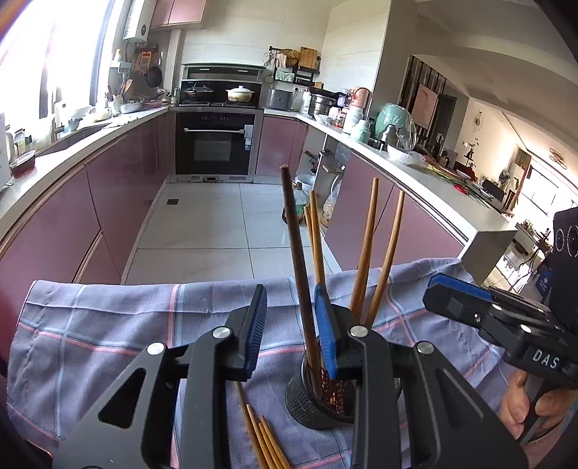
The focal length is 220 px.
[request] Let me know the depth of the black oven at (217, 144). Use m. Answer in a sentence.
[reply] I'd say 1.89 m.
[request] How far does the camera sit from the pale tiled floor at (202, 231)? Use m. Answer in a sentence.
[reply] It's 1.50 m away.
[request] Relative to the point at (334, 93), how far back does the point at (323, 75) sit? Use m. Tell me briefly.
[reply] 0.42 m more distance.
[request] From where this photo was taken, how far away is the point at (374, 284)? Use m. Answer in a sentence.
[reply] Its depth is about 0.32 m.
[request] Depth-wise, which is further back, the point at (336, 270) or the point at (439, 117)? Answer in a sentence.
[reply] The point at (439, 117) is more distant.
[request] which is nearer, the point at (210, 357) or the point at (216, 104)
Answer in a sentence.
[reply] The point at (210, 357) is closer to the camera.
